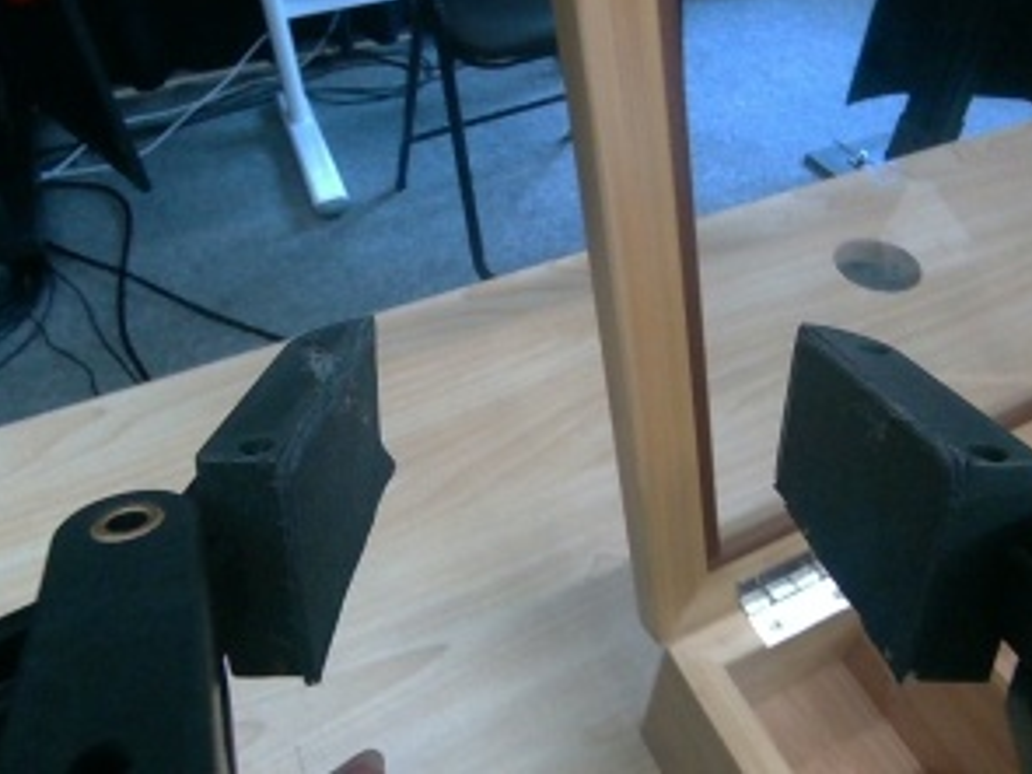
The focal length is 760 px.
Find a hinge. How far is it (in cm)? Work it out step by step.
Pixel: (788, 597)
Endpoints: (777, 570), (806, 629)
Size in pixels = √((806 − 777)² + (629 − 570)²) = 66 px
Real size ≈ 1.9 cm
Distance from the camera = focal length × real size ÷ size in pixels = 760 × 1.9 ÷ 66 = 21.9 cm
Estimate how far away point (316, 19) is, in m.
1.884
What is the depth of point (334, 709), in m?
0.281
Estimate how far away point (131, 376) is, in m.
1.213
